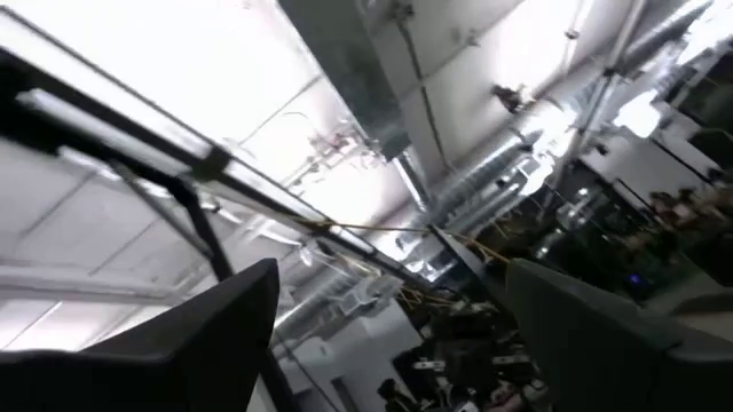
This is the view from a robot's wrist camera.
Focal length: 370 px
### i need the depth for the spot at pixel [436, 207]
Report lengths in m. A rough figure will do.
About 3.4 meters

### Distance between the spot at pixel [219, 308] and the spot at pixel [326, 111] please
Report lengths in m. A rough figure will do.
About 2.0 meters

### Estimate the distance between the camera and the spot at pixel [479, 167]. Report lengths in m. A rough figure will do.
About 3.2 meters

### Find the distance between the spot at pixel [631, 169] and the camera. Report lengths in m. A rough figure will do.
About 4.0 meters

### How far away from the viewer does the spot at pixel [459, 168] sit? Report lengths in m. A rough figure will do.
About 3.2 meters

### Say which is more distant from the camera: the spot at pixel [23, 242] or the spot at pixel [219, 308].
The spot at pixel [23, 242]

